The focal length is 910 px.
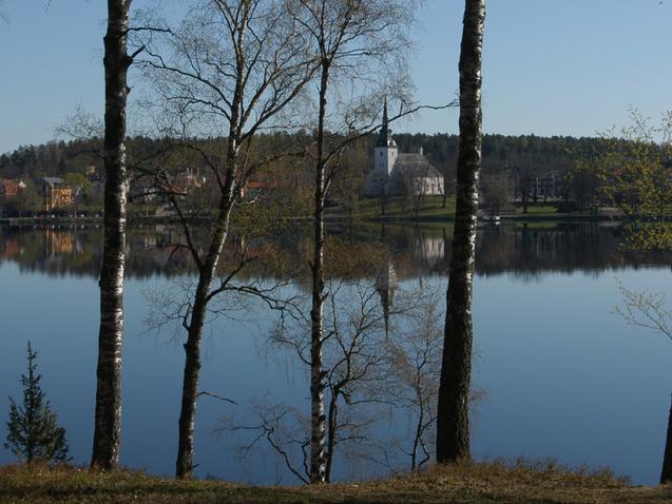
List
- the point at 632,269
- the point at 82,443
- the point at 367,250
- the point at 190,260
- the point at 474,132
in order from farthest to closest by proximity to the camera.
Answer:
the point at 632,269
the point at 190,260
the point at 82,443
the point at 367,250
the point at 474,132

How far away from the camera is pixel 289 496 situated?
7568 millimetres

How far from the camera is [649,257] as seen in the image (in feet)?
176

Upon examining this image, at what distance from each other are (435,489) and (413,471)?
1770 millimetres

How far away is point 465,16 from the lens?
943 cm

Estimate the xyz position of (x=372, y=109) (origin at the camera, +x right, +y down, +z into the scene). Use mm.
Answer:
(550, -2135, 13606)

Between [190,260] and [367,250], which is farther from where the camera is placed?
[190,260]

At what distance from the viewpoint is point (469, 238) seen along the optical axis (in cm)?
958

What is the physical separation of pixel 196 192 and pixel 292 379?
13898 mm

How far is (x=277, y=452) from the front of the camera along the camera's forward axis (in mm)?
21681

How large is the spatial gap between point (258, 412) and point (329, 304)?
12.5 ft

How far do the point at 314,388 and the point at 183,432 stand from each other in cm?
213

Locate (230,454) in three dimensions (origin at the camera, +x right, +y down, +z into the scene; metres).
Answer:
(-2.54, 4.88, 21.83)

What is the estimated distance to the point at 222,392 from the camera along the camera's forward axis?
25570mm

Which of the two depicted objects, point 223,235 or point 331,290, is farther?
point 331,290

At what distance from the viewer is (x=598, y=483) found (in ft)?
28.8

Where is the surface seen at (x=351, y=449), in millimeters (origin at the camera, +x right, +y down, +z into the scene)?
(353, 4444, 20463)

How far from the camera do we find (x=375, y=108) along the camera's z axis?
13.6m

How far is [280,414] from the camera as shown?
74.4 feet

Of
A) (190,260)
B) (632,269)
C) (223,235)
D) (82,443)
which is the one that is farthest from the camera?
(632,269)

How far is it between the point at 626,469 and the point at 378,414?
5785mm

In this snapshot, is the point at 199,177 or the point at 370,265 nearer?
the point at 199,177

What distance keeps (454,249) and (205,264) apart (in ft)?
16.6
